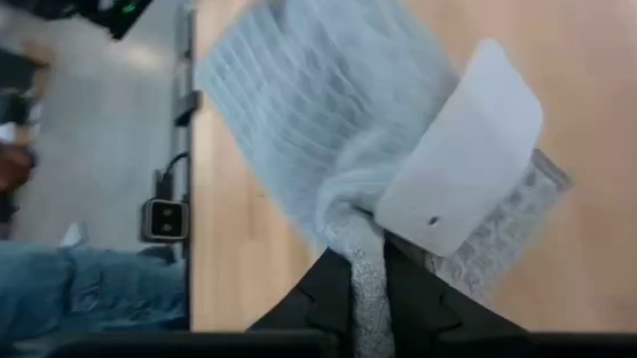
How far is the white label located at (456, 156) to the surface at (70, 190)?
434 cm

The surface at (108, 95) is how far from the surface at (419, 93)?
387 cm

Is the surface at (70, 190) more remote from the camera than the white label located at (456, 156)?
yes

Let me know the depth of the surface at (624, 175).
18 cm

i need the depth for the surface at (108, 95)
338 cm

